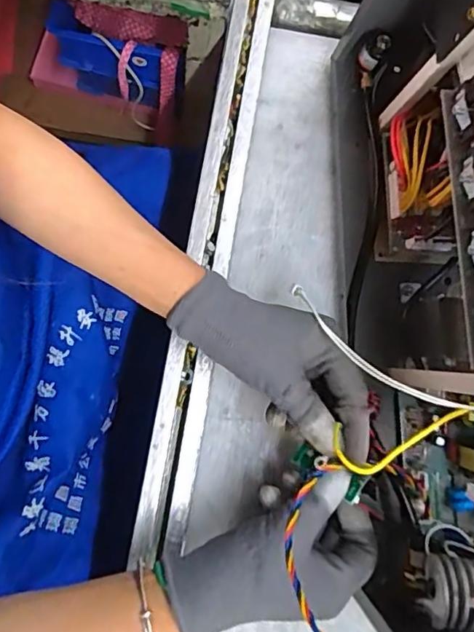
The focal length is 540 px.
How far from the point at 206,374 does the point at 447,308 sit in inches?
7.63

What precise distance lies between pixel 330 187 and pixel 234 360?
20.5 cm

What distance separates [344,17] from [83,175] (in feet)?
1.105

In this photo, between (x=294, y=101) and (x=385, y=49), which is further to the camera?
(x=294, y=101)

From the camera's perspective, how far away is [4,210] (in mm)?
371

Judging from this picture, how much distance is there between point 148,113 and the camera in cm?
79.9

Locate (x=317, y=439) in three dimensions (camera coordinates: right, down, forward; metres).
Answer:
(0.049, 0.073, 0.376)

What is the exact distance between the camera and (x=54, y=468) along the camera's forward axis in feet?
1.653

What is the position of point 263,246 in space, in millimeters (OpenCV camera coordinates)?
(22, -66, 477)

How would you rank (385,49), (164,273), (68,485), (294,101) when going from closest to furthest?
1. (164,273)
2. (385,49)
3. (294,101)
4. (68,485)

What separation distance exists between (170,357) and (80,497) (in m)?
0.199

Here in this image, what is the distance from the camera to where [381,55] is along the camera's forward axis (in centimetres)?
44.0

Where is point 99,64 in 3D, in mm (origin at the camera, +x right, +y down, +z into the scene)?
(-188, -344, 669)

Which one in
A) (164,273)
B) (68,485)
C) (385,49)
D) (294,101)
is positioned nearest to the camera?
(164,273)

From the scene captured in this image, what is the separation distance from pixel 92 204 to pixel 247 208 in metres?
0.161

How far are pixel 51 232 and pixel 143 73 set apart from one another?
408 millimetres

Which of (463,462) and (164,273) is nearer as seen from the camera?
(164,273)

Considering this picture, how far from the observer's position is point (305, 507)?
39.7 cm

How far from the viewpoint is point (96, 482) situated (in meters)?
0.598

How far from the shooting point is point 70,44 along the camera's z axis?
2.088 ft

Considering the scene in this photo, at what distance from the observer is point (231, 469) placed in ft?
1.526

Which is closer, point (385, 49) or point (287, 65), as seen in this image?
point (385, 49)

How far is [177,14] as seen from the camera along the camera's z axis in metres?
0.485
